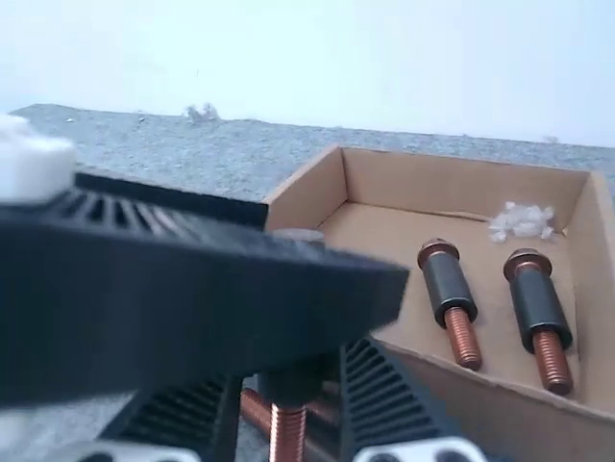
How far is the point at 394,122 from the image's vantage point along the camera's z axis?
1.417 ft

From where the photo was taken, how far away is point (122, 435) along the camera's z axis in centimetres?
7.4

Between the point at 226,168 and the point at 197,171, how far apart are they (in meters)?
0.025

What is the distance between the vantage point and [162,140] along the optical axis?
0.463 m

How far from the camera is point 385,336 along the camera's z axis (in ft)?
0.633

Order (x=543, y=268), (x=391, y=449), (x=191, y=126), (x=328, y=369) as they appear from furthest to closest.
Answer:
(x=191, y=126) > (x=543, y=268) > (x=328, y=369) > (x=391, y=449)

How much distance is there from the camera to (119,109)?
1.916ft

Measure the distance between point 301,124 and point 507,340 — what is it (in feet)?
1.144

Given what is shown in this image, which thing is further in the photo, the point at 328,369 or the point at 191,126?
the point at 191,126

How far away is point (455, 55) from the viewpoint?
0.380 meters

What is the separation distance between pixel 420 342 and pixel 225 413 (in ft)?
0.390

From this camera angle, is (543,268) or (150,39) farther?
(150,39)

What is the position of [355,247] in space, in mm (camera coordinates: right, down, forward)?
(22, 10, 254)

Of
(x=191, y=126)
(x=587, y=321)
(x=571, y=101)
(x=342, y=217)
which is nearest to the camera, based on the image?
(x=587, y=321)

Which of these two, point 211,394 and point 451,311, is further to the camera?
point 451,311

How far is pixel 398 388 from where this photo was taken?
9.2 centimetres

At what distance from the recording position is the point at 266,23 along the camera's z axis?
439 mm

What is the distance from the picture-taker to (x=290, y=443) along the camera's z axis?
0.115 m

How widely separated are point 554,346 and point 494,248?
82mm

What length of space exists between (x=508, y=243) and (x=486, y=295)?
0.162 feet

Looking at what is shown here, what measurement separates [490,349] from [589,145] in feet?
0.885

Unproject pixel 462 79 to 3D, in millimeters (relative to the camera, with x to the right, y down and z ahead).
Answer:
(130, -135, 387)

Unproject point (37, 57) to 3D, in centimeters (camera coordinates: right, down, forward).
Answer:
(-38.9, -24.3, 60.3)
